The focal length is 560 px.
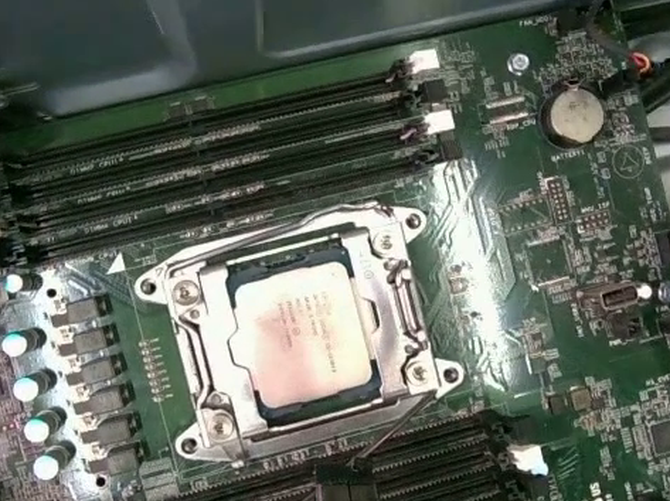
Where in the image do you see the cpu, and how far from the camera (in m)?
(298,331), 0.186 m

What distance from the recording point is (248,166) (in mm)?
191

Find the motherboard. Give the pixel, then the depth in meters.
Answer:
[541, 289], 0.206 meters

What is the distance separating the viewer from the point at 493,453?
7.65 inches

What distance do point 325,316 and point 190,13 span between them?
0.10 metres

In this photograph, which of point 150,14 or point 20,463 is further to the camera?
point 20,463

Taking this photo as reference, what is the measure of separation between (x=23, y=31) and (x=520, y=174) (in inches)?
6.39

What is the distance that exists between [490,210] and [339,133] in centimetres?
6.1

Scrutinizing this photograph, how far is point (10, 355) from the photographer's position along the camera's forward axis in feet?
0.57

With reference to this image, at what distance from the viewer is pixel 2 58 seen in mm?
147

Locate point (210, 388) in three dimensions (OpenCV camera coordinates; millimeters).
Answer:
(-42, 46, 186)

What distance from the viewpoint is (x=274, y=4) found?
0.506ft

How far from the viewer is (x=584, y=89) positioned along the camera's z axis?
204mm

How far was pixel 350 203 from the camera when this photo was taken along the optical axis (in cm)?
19.6

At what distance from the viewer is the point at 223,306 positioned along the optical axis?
7.26 inches

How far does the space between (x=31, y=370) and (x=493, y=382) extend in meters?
0.16

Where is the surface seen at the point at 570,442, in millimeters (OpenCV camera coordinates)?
(85, 70, 205)

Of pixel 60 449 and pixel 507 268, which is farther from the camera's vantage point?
pixel 507 268
